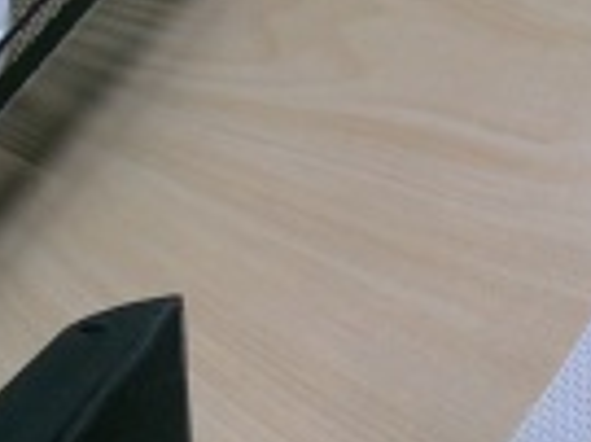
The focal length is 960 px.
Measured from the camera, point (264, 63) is 0.29 m away.
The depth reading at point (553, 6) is 0.23 m.
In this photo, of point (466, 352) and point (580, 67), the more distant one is point (580, 67).
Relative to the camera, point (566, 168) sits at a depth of 0.19 m.
